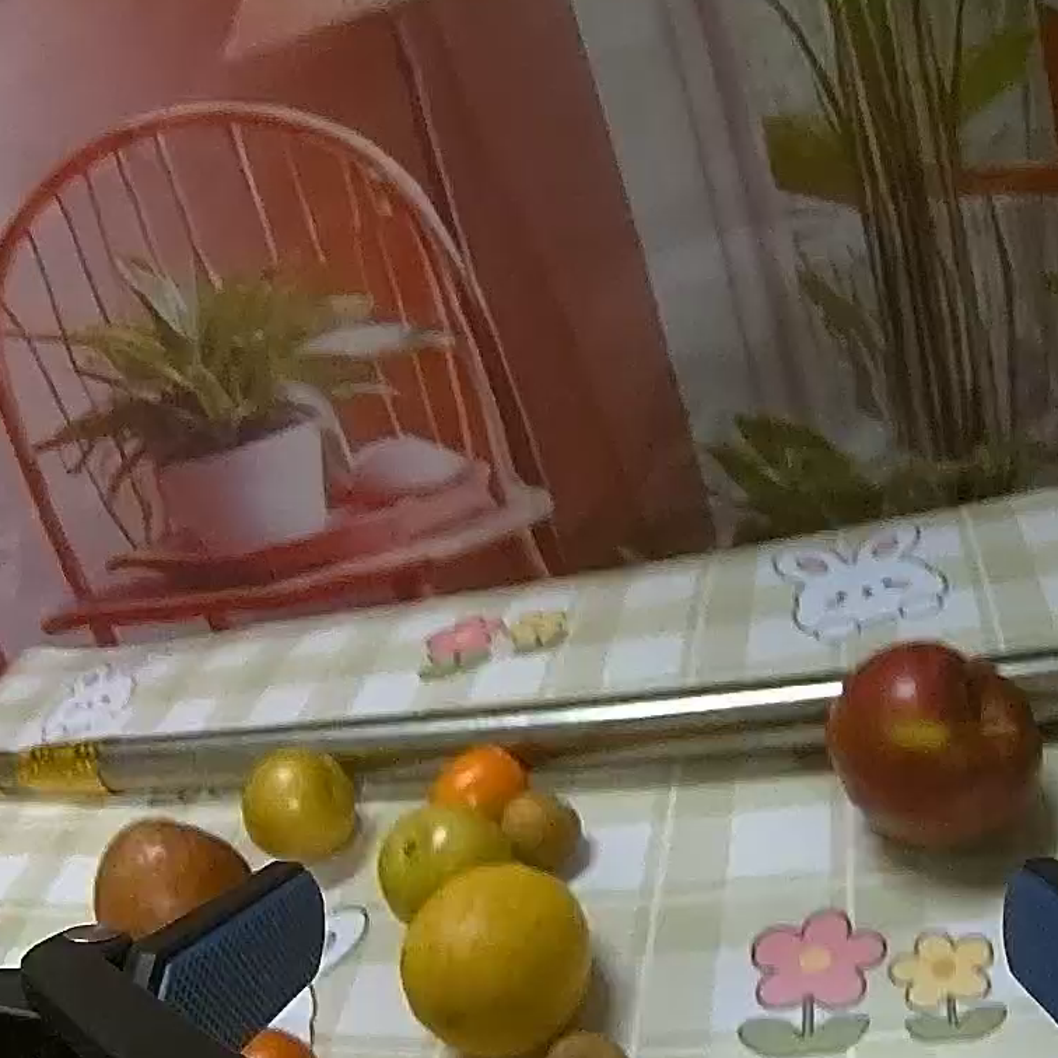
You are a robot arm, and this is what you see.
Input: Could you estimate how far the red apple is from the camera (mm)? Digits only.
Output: 299
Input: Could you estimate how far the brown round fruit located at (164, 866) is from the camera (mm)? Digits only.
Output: 340
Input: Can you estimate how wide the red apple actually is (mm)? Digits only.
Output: 64
